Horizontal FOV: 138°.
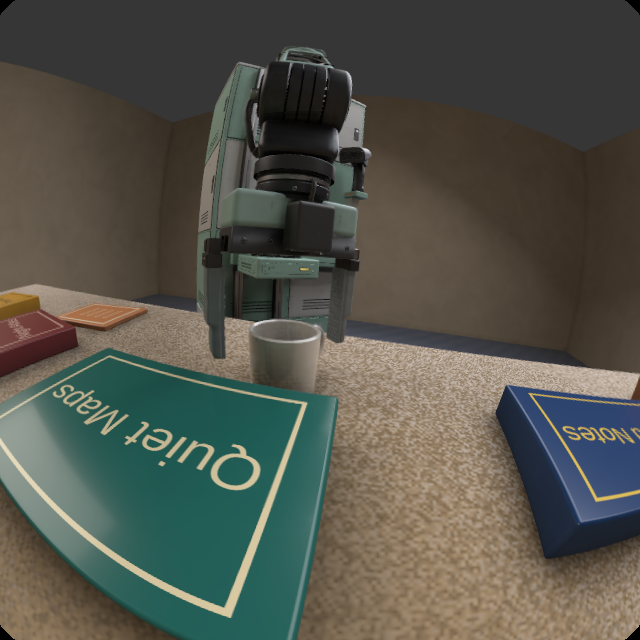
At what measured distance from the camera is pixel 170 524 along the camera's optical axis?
0.07 metres

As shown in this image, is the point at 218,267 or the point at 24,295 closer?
the point at 218,267

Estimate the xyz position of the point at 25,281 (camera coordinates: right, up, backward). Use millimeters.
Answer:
(-4054, 530, -2009)

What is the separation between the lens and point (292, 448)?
0.398ft

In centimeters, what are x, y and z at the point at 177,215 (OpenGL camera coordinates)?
(-279.7, 205.1, -444.4)

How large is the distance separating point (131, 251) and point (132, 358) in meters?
5.29

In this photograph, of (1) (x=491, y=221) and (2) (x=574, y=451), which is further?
(1) (x=491, y=221)

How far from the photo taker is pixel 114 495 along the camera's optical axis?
69 millimetres

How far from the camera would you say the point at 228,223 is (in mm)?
179

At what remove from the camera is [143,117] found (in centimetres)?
321.5

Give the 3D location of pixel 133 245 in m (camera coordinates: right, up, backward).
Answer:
(-3.527, 1.409, -4.051)

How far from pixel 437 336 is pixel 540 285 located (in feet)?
6.87

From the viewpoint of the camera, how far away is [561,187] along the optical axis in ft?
9.16

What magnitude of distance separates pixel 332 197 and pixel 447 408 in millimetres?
871

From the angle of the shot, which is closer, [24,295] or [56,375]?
[56,375]

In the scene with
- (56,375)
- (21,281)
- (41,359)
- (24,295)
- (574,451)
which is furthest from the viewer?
(21,281)

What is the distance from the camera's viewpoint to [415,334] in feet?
12.20

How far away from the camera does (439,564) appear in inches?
3.28

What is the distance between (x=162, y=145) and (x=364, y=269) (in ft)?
15.80

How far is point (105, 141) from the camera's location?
268.6 cm

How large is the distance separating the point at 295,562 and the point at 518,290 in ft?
15.40

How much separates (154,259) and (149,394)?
5772 millimetres

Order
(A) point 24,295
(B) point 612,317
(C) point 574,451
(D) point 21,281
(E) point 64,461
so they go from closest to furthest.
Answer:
(E) point 64,461, (C) point 574,451, (A) point 24,295, (D) point 21,281, (B) point 612,317
